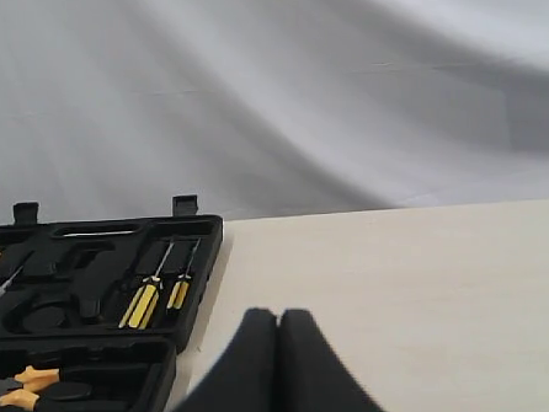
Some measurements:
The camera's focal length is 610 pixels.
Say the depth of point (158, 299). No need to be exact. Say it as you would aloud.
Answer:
fifty-five centimetres
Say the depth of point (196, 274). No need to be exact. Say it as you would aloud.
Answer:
fifty-seven centimetres
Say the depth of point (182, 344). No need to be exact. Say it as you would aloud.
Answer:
forty-nine centimetres
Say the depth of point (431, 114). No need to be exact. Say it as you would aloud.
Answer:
ninety-nine centimetres
